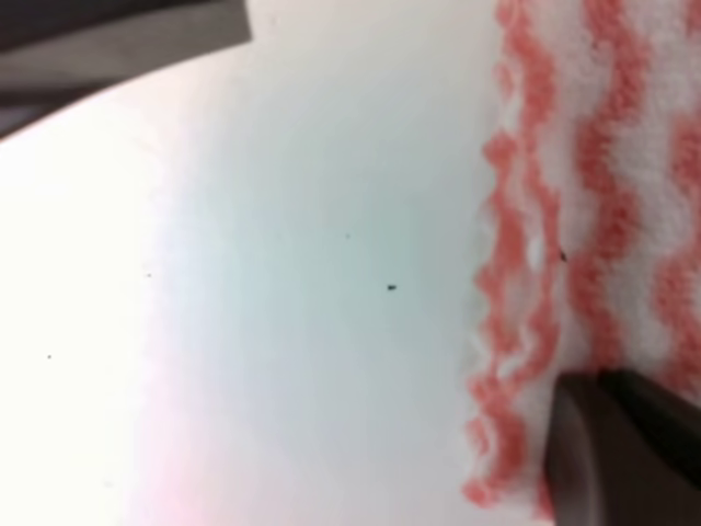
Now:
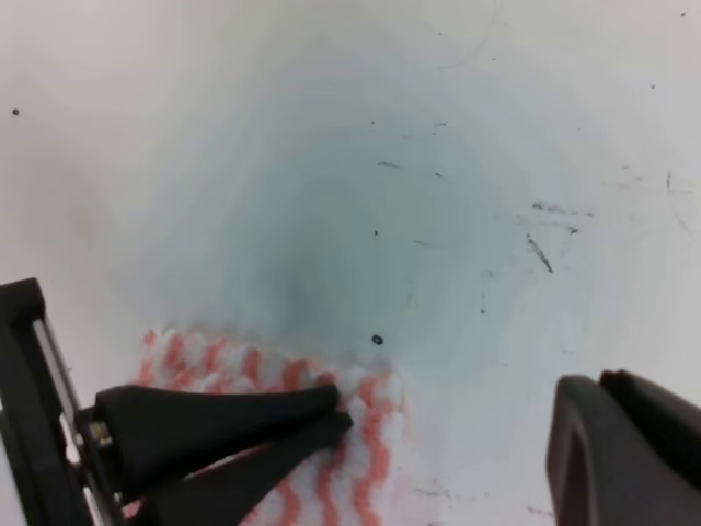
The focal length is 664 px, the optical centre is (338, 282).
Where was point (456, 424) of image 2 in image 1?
out of view
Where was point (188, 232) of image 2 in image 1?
out of view
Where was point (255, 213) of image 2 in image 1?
out of view
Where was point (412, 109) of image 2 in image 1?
out of view
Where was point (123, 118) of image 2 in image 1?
out of view
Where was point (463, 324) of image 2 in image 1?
out of view
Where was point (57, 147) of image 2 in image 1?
out of view
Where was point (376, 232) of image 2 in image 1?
out of view
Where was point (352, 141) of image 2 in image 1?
out of view
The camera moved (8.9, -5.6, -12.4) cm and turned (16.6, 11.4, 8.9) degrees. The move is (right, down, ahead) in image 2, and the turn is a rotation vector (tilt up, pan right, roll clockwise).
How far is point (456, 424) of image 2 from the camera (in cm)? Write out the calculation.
In image 1: out of view, so can't triangulate
Depth by eye ≈ 22.0 cm
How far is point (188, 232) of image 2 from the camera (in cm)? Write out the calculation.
In image 1: out of view, so can't triangulate
Depth by eye ≈ 24.5 cm
